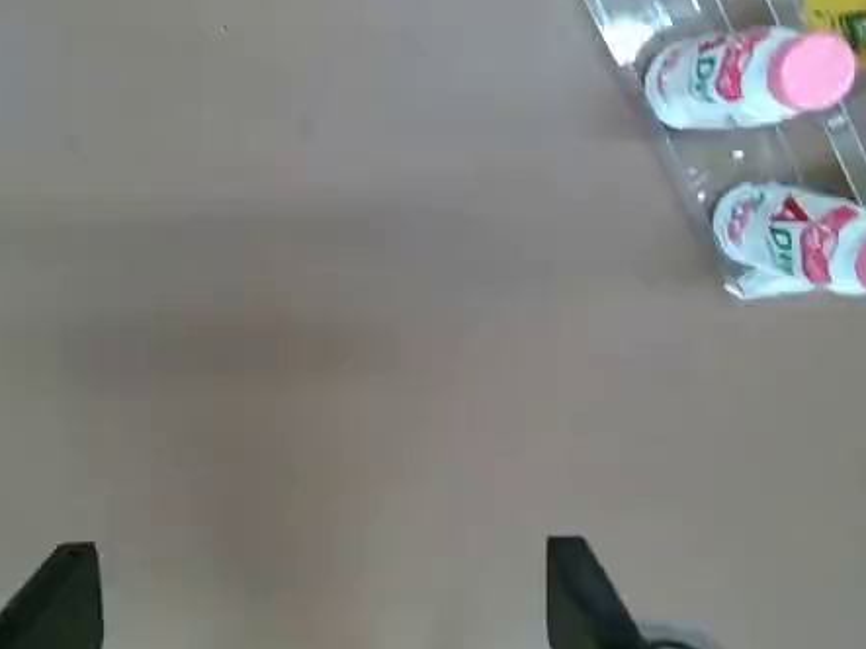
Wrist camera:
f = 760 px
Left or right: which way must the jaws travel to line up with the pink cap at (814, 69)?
Right

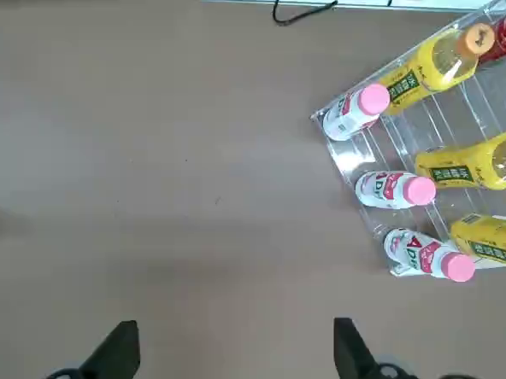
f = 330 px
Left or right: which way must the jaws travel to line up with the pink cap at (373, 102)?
Right

